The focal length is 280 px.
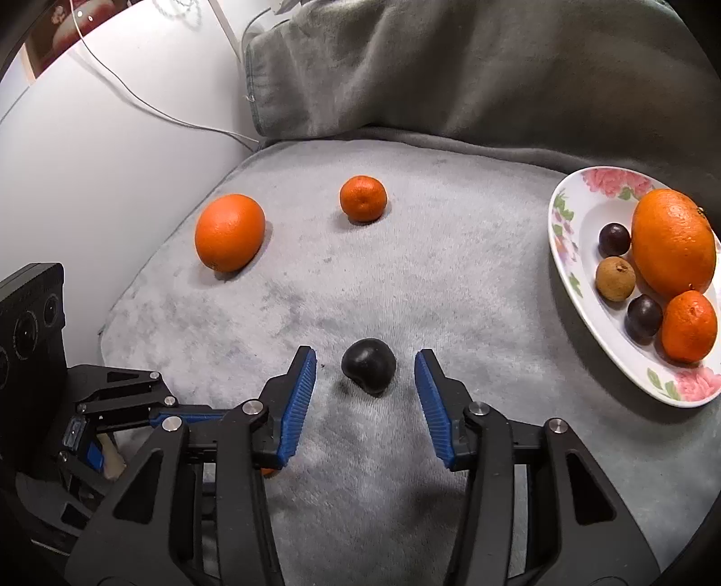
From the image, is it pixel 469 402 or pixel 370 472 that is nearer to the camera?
pixel 469 402

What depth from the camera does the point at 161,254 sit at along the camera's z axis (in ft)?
1.04

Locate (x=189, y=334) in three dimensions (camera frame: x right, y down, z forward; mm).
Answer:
(-148, 43, 202)

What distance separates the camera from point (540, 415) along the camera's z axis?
0.326ft

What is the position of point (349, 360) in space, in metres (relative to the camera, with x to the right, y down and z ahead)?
(-0.006, 0.037, 0.131)

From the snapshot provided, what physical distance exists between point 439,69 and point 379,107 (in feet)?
0.29

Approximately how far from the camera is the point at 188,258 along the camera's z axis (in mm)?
281

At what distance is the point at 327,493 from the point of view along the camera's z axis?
0.345 feet

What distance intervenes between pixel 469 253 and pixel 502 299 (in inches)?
1.56

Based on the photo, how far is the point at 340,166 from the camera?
11.25 inches

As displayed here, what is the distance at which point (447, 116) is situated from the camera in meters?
0.24

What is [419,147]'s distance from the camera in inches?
10.59

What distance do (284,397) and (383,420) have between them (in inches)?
2.43

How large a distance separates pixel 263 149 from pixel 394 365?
39.7 centimetres

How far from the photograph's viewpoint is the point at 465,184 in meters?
0.21

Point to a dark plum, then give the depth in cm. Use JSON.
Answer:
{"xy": [368, 364], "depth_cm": 12.7}

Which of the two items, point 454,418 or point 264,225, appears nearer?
point 454,418

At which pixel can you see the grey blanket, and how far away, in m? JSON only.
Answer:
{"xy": [450, 270], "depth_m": 0.166}

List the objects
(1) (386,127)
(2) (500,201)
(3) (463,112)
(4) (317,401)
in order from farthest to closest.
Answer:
(1) (386,127)
(3) (463,112)
(2) (500,201)
(4) (317,401)
